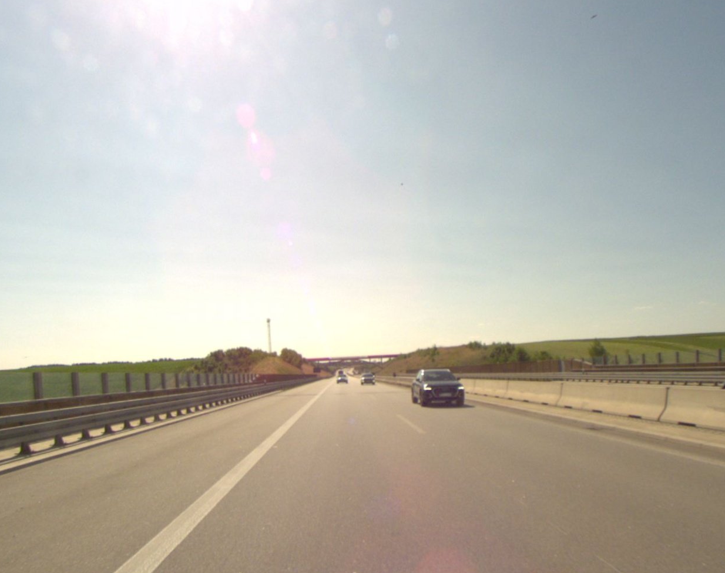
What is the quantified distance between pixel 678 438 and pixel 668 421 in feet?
4.11

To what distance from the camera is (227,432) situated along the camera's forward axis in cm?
1503

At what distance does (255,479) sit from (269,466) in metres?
1.28

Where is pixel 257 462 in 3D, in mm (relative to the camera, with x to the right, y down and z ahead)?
(-2085, 3452, 10003)

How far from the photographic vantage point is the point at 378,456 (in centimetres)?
1052

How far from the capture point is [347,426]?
54.2 ft

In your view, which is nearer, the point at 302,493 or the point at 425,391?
the point at 302,493

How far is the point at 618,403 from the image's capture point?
14639 millimetres

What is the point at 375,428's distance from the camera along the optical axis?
16.0 m

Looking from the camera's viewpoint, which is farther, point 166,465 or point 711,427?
point 711,427

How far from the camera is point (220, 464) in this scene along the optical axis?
9621mm

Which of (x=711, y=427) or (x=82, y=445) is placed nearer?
(x=711, y=427)

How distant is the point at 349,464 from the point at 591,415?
9637 millimetres

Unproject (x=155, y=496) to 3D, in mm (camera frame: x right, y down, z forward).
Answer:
(-2932, 2936, 7017)

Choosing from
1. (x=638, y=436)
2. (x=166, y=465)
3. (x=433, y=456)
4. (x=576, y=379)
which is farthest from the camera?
(x=576, y=379)

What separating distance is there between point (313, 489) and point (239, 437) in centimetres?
695

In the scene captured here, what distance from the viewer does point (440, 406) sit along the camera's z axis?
25.3 metres

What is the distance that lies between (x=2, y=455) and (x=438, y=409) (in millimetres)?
16822

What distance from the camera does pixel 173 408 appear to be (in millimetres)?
19248

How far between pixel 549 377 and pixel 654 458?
5061 centimetres

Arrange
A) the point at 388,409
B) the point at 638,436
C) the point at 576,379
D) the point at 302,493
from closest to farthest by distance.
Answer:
1. the point at 302,493
2. the point at 638,436
3. the point at 388,409
4. the point at 576,379

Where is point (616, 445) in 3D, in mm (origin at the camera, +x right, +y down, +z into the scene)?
(5584, 3540, 11671)

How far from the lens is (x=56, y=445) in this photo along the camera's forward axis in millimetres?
11555
